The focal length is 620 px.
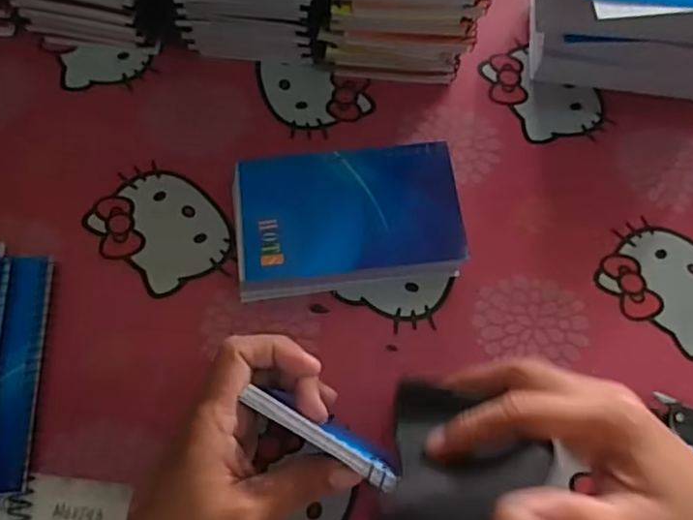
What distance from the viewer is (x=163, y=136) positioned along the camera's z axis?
41.4 cm

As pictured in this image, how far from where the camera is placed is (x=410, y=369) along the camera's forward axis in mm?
360

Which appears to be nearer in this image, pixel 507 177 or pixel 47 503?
pixel 47 503

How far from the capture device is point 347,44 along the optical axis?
407mm

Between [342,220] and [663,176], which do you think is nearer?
[342,220]

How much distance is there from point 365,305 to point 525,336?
0.317 feet

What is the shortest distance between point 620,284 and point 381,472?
211 millimetres

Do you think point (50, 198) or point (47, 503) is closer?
point (47, 503)

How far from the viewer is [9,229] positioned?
0.38 meters

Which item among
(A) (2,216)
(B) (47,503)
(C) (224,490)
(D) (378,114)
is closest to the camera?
(C) (224,490)

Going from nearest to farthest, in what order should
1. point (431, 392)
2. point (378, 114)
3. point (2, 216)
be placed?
point (431, 392) < point (2, 216) < point (378, 114)

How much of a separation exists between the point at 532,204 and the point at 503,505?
9.07 inches

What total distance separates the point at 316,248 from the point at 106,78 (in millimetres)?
203

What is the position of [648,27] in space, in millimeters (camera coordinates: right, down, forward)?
(182, -140, 376)

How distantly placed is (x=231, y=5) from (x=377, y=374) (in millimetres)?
251

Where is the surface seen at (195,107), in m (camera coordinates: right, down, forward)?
(-0.104, -0.104, 0.422)

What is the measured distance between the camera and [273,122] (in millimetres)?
419

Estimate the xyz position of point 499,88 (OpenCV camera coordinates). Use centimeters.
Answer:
(10.7, -12.0, 43.7)

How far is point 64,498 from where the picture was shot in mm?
327

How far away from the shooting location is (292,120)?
16.58 inches

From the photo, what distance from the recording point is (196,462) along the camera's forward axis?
260 millimetres

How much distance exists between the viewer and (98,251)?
37.9 cm

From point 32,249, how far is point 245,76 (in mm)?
180
